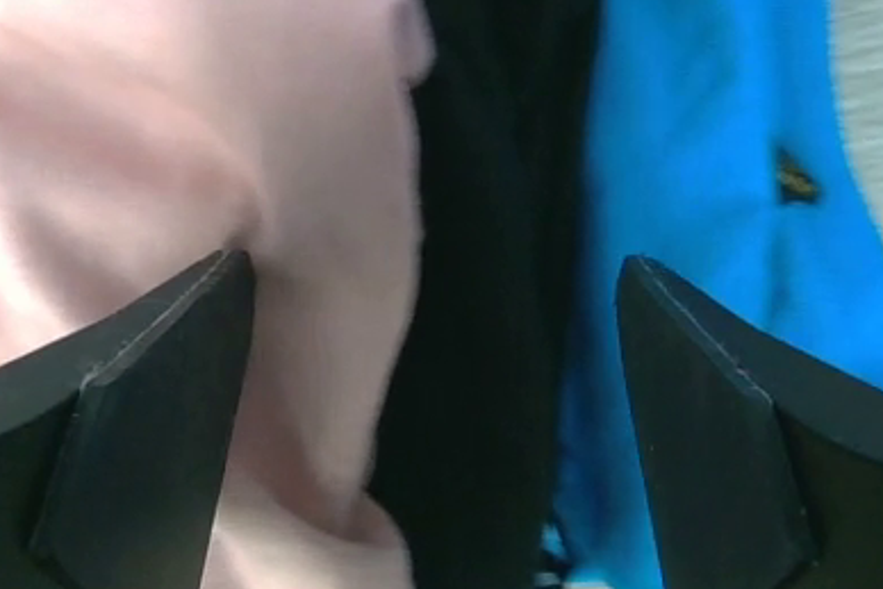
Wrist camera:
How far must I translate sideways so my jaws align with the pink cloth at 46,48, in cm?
6.3 cm left
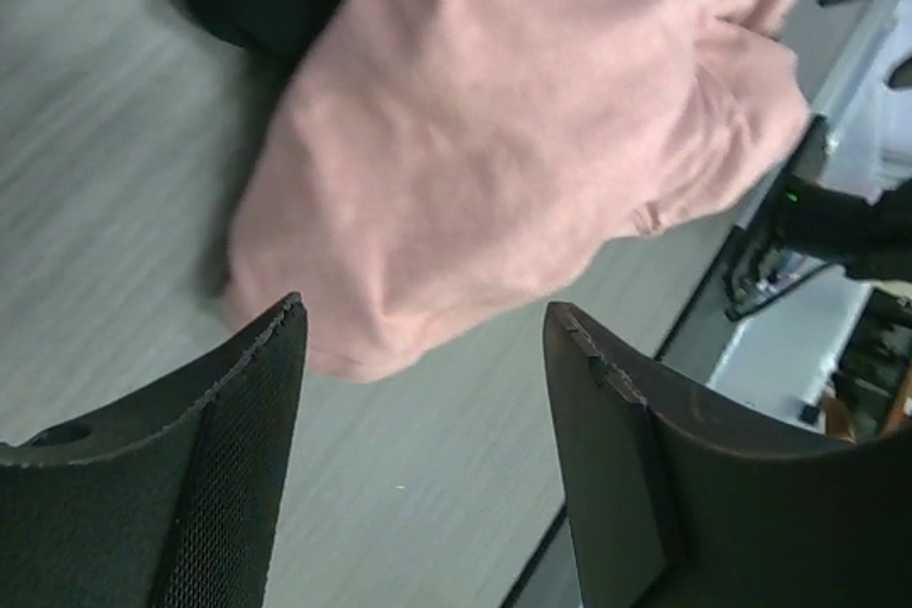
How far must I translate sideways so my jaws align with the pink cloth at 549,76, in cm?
3.5 cm right
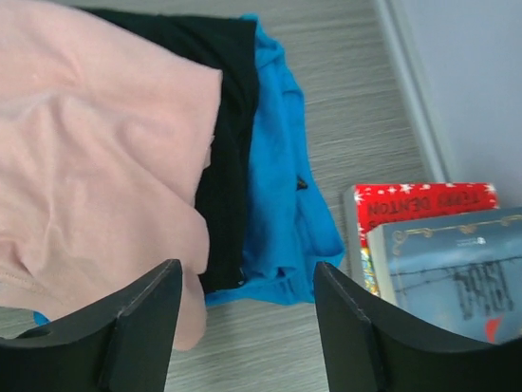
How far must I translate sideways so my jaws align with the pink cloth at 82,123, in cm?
10.0 cm left
